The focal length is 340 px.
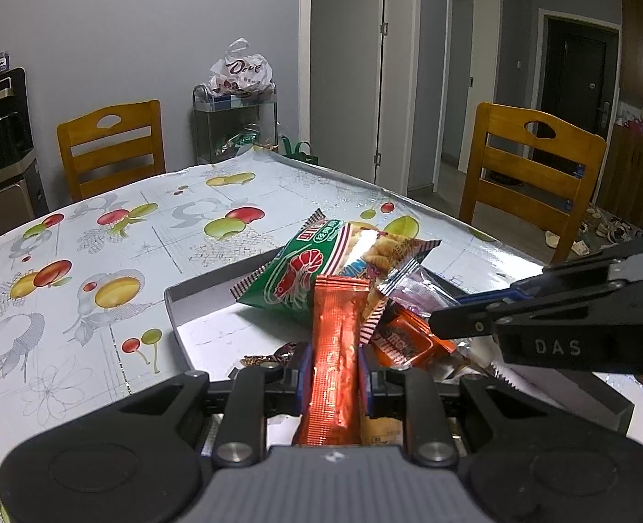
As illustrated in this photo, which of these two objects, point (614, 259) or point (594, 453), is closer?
point (594, 453)

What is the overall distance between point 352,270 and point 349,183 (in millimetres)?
298

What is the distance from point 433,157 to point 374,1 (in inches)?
52.11

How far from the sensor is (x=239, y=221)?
44.3 centimetres

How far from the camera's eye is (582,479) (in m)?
0.038

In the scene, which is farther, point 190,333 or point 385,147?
point 385,147

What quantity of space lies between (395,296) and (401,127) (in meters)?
2.321

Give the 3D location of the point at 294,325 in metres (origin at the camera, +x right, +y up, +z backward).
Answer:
(-0.022, -0.051, -0.270)

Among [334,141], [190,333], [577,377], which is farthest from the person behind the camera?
[334,141]

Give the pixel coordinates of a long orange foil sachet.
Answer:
(336, 340)

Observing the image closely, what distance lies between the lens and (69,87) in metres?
0.948

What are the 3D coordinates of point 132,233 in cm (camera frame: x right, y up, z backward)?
(-26.3, 4.0, -42.4)

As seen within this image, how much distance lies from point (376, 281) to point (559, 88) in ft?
13.319

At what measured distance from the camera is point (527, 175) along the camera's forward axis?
874 mm

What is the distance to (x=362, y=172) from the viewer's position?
8.733 feet

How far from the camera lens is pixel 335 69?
238.0 cm

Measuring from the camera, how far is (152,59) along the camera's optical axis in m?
1.111

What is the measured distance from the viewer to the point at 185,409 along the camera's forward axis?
74mm
